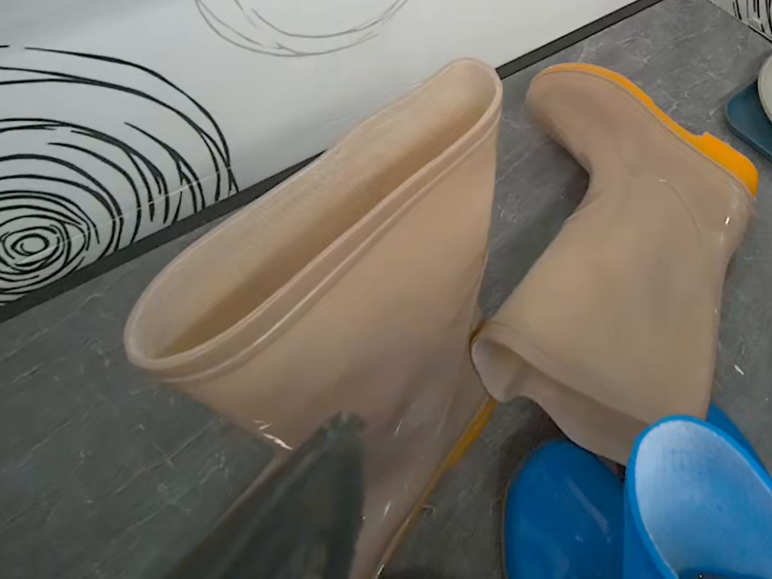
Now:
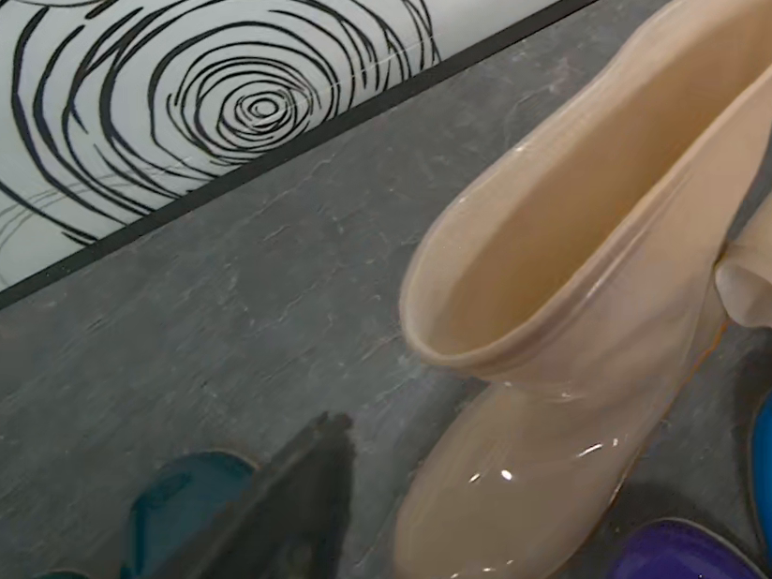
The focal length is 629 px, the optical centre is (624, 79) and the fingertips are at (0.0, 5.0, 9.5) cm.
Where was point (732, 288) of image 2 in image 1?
[490, 365]
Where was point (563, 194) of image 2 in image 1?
[284, 251]
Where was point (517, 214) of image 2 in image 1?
[238, 263]
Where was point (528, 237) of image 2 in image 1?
[245, 282]
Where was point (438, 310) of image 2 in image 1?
[158, 338]
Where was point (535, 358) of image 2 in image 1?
[237, 373]
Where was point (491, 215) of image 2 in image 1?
[212, 272]
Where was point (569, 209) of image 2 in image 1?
[284, 259]
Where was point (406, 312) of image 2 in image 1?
[130, 335]
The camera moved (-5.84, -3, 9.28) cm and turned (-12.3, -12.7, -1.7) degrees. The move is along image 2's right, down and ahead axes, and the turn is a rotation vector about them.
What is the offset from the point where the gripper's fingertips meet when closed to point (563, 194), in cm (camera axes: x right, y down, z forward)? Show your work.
Match in image 1: (284, 251)
Lens distortion: small
Without the rotation = (284, 251) rotated by (12.3, 12.7, 1.7) degrees = (453, 96)
Parallax in x = 453 - 563 = -110 px
Pixels from centre = 453 - 624 = -171 px
Depth = (focal length * move right - pixels from centre * move ahead) / parallax = (629 * (-5.84) - (-171) * 9.28) / (-110) = (-3673.36 - (-1586.88)) / (-110) = -2086.48 / (-110) = 19.0 cm
Right of the camera ≈ -1.8 cm
Down from the camera ≈ 3.2 cm
Offset = (right, down, depth) - fingertips = (-1.8, 3.2, 19.0) - (0.0, 5.0, 9.5) = (-1.8, -1.8, 9.5) cm
Between the fingers? no
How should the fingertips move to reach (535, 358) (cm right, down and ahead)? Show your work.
Match in image 1: (237, 373)
Lens distortion: small
Without the rotation = (237, 373) rotated by (12.3, 12.7, 1.7) degrees = (422, 194)
Parallax in y = 194 - 358 = -164 px
Pixels from centre = 194 - 79 = 115 px
Depth = (focal length * move down - pixels from centre * move ahead) / parallax = (629 * (-3) - 115 * 9.28) / (-164) = (-1887 - 1067.2) / (-164) = -2954.2 / (-164) = 18.0 cm
Right of the camera ≈ -2.5 cm
Down from the camera ≈ 7.5 cm
Offset = (right, down, depth) - fingertips = (-2.5, 7.5, 18.0) - (0.0, 5.0, 9.5) = (-2.5, 2.5, 8.5) cm
Between the fingers? no
